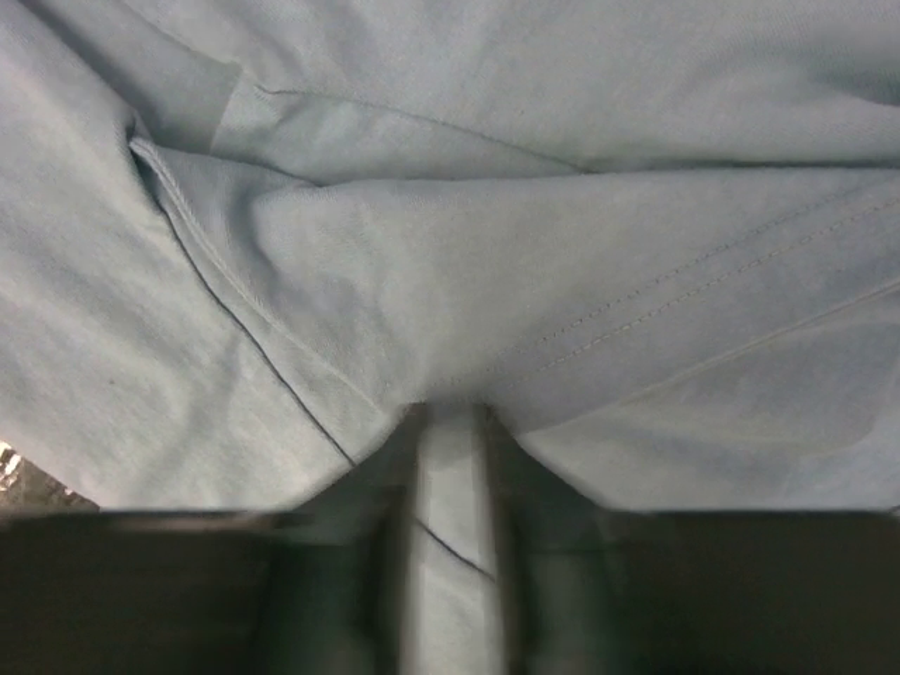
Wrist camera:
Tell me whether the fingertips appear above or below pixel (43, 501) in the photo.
above
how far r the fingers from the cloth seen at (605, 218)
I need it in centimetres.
approx. 6.5 cm
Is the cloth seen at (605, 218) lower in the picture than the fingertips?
no
